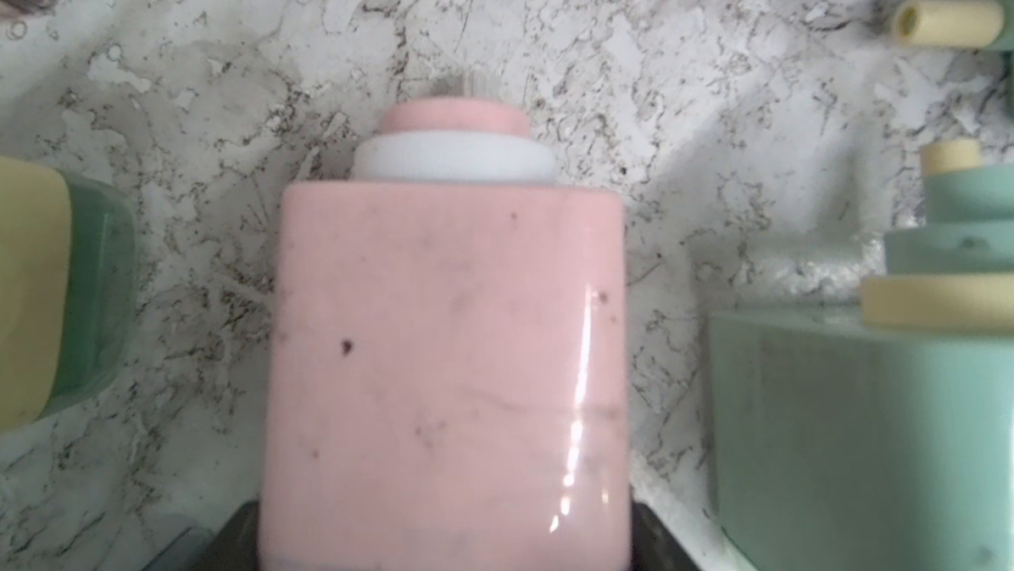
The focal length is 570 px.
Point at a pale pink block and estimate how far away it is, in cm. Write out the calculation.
Location: (447, 491)
Edge pixels: (269, 422), (627, 432)
Apparent size = √((627 - 269)² + (432 - 422)²) = 358 px
Actual size ≈ 5.0 cm
Depth = focal length × actual size / apparent size = 570 × 5.0 / 358 = 8.0 cm
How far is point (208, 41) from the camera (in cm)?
16.3
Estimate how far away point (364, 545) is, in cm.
7.3
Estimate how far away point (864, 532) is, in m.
0.087
